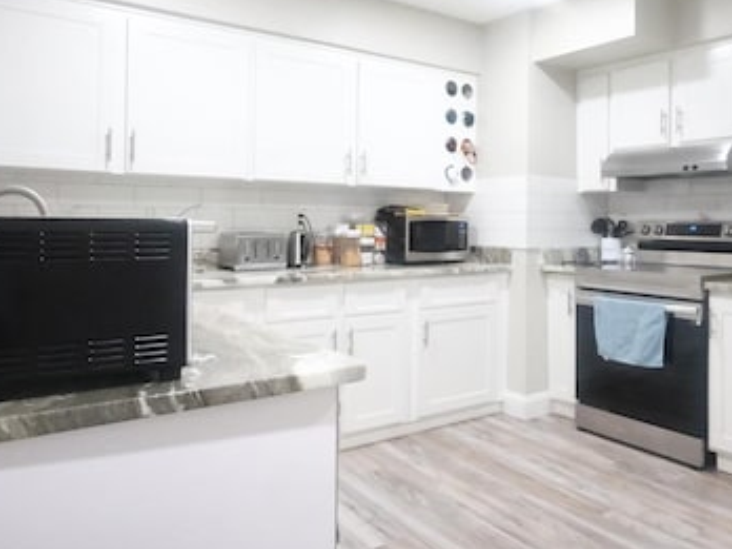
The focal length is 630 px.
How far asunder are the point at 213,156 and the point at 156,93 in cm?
39

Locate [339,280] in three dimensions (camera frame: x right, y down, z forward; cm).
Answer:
(-12, 2, 327)

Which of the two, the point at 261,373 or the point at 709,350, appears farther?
the point at 709,350

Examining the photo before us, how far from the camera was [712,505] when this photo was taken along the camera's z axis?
254cm

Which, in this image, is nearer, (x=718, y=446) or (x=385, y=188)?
(x=718, y=446)

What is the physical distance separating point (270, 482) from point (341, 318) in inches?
81.0

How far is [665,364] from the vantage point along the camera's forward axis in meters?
2.99

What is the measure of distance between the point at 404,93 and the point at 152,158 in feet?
4.96

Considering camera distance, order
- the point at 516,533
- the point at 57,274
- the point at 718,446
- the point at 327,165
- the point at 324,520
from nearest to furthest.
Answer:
the point at 57,274
the point at 324,520
the point at 516,533
the point at 718,446
the point at 327,165

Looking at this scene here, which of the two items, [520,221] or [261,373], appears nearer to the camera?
[261,373]

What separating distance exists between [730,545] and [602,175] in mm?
2096

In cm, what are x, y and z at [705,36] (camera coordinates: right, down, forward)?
(182, -127, 310)

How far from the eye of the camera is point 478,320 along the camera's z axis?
12.4ft

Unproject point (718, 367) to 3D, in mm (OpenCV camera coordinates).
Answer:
(1645, 431, 2825)

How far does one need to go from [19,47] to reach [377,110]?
177cm

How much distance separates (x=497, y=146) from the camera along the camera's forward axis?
12.9ft

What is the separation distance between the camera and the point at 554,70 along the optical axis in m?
3.77

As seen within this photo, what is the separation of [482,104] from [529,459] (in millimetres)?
2229

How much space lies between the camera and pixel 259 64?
3.32 meters

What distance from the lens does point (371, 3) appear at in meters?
3.61

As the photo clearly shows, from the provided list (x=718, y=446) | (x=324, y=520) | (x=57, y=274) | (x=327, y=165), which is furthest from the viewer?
(x=327, y=165)

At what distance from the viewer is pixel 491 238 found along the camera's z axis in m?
3.98

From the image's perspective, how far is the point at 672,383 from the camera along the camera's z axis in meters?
2.97
